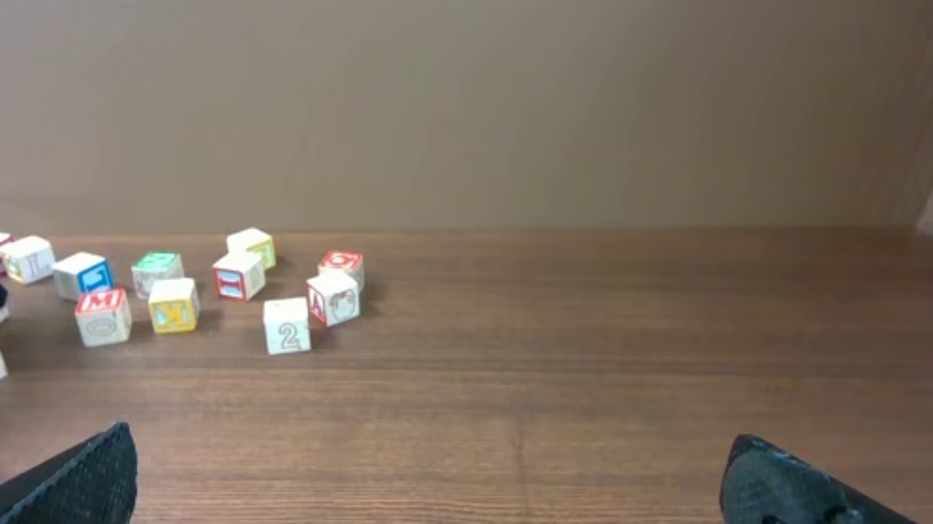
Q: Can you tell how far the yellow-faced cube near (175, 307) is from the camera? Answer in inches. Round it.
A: around 18 in
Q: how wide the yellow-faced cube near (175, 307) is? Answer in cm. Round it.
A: around 4 cm
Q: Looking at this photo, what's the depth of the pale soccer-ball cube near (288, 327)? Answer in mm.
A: around 432 mm
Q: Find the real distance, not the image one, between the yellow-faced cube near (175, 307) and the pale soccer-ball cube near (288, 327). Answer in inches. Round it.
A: around 4 in
